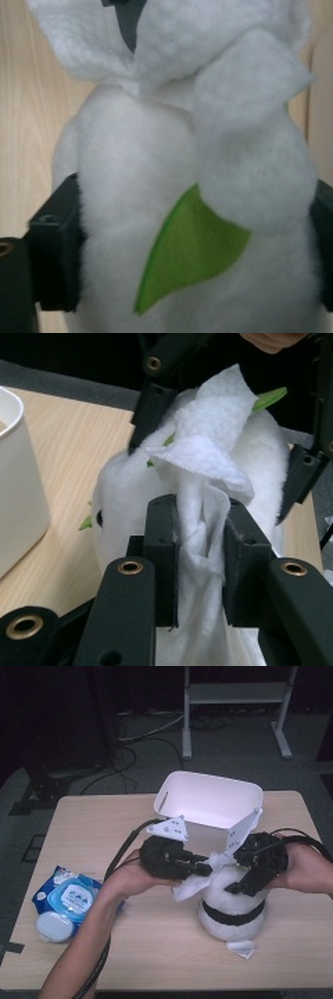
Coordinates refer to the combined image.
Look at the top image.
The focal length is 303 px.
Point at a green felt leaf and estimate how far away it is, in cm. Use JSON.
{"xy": [189, 243], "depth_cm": 6.8}
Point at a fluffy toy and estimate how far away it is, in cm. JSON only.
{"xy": [145, 160], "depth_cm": 7.4}
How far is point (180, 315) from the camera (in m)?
0.069
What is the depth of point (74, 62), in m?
0.086
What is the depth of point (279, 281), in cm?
7.1
